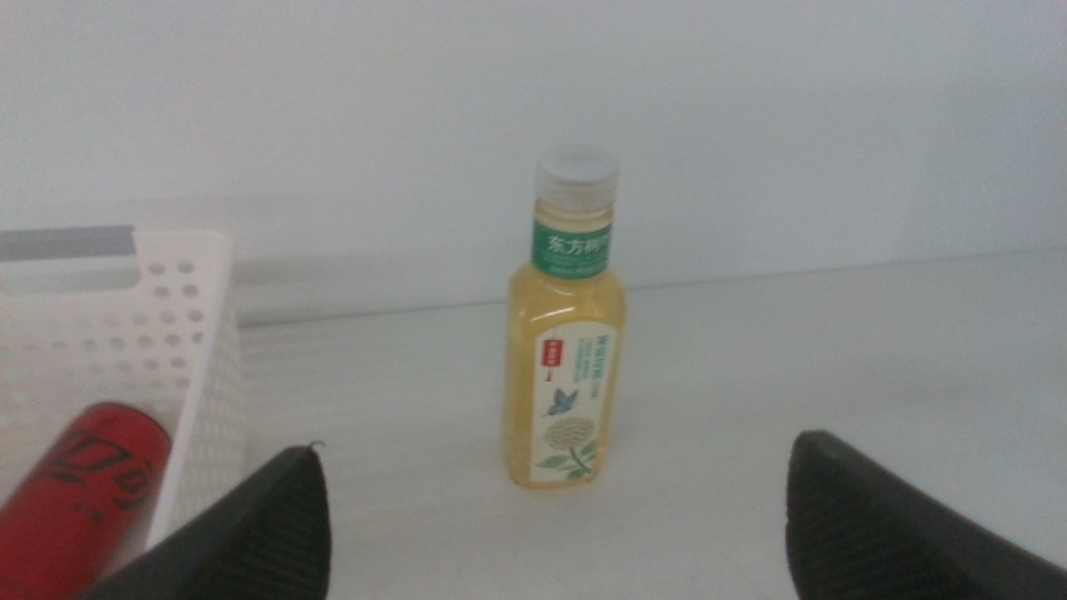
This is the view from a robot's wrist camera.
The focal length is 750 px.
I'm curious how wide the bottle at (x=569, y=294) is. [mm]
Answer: 61 mm
